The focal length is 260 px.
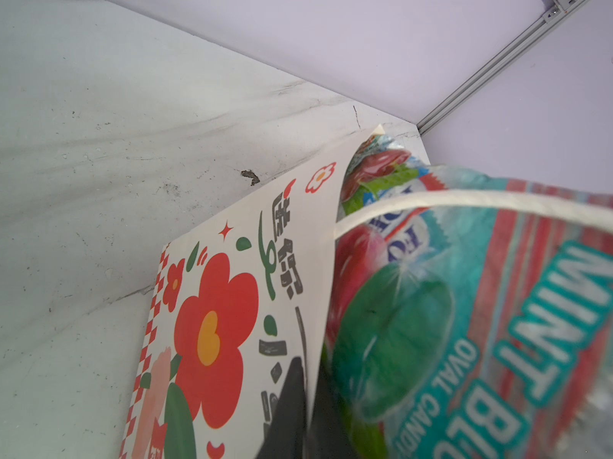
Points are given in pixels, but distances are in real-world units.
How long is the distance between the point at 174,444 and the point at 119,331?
168mm

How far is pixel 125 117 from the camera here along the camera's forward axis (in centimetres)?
35.7

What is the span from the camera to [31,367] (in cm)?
23.4

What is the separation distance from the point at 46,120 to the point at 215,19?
33.7 centimetres

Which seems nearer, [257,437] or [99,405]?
[257,437]

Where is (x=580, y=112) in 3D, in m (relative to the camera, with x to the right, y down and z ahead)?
(0.603, -0.242, 0.561)

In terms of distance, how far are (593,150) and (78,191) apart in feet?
3.024

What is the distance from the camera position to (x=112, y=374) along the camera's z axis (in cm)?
25.9

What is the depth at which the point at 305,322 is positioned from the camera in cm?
9.9

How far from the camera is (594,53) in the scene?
539mm

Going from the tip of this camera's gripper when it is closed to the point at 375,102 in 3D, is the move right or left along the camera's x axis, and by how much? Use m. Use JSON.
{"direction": "right", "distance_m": 0.198}

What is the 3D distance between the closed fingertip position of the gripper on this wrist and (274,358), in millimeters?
19

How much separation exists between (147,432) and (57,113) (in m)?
0.353

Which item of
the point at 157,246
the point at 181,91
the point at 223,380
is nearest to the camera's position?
the point at 223,380

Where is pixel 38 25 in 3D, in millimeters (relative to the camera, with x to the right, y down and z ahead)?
(-356, -254, 342)

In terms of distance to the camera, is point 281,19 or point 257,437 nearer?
point 257,437

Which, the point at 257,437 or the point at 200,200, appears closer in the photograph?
the point at 257,437

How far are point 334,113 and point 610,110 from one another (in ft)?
1.869

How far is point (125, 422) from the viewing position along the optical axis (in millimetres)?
251

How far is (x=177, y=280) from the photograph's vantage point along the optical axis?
22.9cm

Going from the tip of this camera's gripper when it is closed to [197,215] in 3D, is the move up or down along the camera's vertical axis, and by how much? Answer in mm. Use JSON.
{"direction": "up", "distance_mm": 68}

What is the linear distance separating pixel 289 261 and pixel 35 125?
14.91 inches

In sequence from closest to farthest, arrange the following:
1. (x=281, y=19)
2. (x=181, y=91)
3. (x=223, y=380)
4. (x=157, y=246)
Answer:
(x=223, y=380), (x=157, y=246), (x=181, y=91), (x=281, y=19)

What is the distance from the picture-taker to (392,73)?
66.0 cm

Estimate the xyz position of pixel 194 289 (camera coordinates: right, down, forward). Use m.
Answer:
(-0.083, 0.041, 0.193)

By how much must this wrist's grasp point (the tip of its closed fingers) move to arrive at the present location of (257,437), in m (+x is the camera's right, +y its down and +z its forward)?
(-0.019, 0.028, 0.009)

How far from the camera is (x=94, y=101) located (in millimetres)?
344
